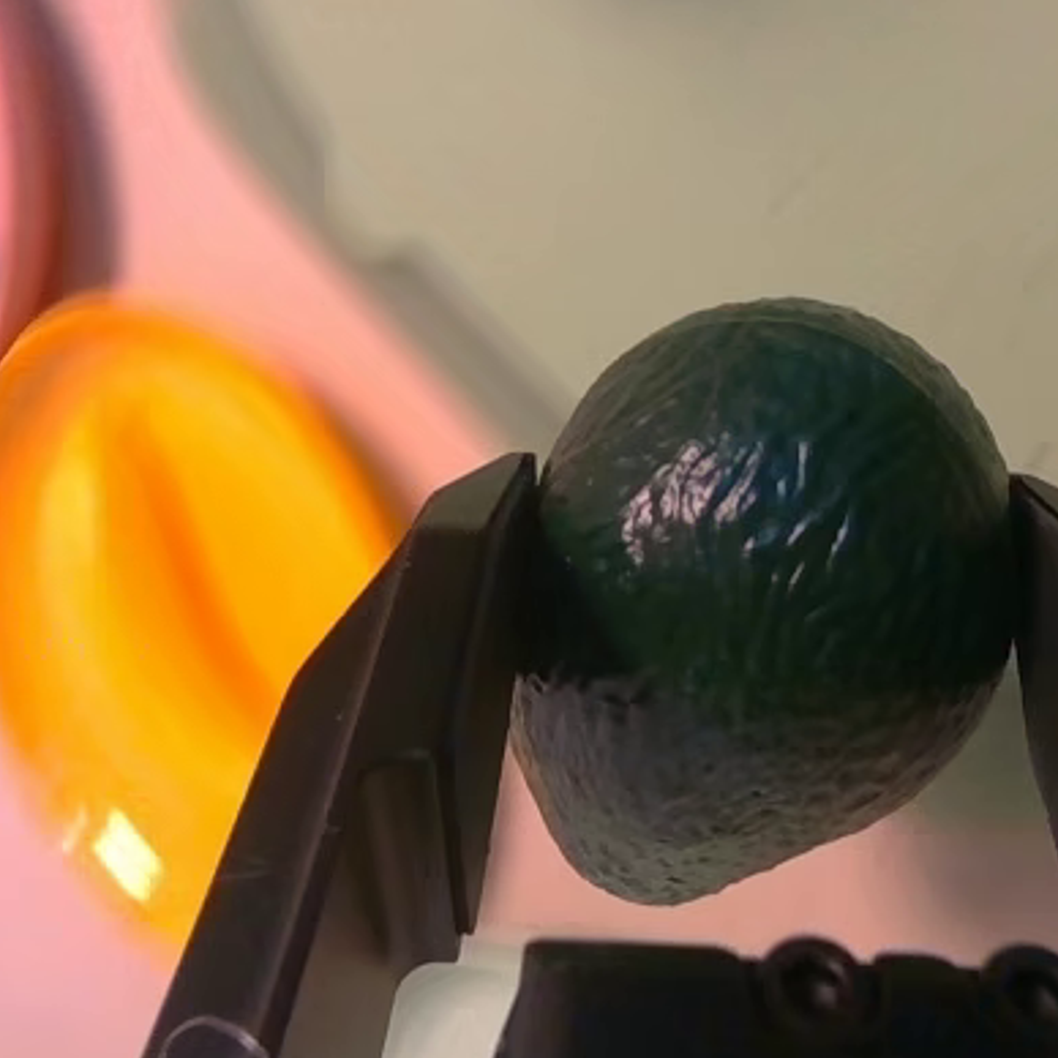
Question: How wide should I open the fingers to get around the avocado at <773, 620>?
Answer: I'd estimate 5.0 centimetres.

